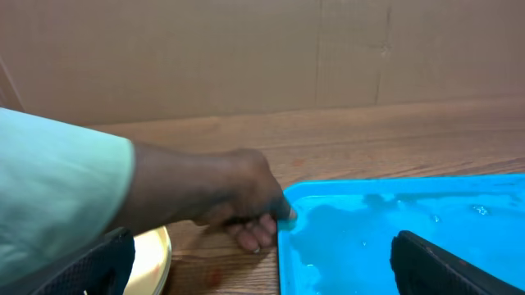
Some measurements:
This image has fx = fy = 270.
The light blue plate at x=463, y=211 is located 33.5 cm from the end effector's fingertips.
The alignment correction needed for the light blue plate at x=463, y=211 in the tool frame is 24.4 cm to the right and 13.9 cm down.
